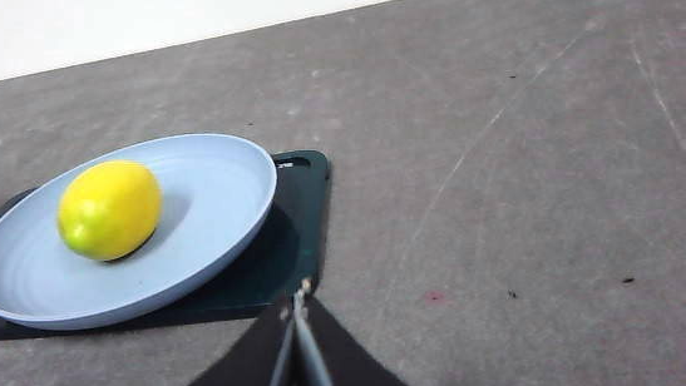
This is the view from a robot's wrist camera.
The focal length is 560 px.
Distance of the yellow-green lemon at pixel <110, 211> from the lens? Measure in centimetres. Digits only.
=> 33.0
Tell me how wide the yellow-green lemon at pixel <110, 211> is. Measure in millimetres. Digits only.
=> 61
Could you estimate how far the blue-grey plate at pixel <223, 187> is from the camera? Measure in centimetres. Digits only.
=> 39.6
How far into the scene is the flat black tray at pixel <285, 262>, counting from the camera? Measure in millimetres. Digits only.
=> 325
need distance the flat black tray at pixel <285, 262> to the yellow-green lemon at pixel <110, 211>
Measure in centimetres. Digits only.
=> 10.6
